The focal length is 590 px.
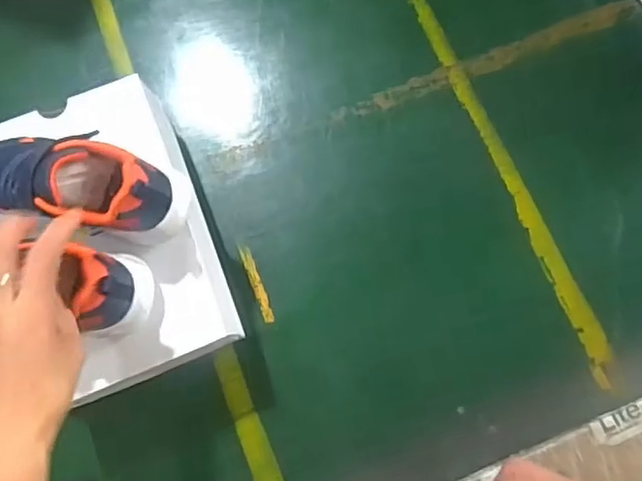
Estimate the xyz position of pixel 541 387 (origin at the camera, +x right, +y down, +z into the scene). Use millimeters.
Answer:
(258, 168, 684)

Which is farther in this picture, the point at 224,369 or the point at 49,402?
the point at 224,369

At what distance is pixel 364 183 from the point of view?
675 millimetres

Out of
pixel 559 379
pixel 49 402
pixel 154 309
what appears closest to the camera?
pixel 49 402

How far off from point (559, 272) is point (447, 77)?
0.827 ft

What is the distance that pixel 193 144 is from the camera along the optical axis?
2.170 ft

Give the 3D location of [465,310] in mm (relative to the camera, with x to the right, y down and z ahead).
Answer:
(184, 85, 735)

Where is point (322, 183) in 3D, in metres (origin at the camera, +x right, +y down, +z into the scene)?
(0.004, -0.066, 0.662)

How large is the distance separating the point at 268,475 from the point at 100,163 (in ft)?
1.081

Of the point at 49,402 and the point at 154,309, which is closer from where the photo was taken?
the point at 49,402

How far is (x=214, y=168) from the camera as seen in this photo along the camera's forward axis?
0.658 m

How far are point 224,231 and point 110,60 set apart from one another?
0.256m

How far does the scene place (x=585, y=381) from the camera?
2.134 ft

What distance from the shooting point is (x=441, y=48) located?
0.668 metres

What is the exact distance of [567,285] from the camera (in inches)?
24.08

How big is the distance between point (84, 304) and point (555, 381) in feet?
1.673

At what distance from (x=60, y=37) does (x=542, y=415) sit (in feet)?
2.366

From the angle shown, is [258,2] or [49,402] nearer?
[49,402]

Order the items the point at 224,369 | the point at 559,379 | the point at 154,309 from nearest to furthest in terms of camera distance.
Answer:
the point at 154,309 → the point at 224,369 → the point at 559,379

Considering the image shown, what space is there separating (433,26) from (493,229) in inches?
10.16

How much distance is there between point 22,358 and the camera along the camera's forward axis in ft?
1.262

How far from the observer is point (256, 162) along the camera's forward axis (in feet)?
2.162

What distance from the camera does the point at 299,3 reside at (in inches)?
27.32
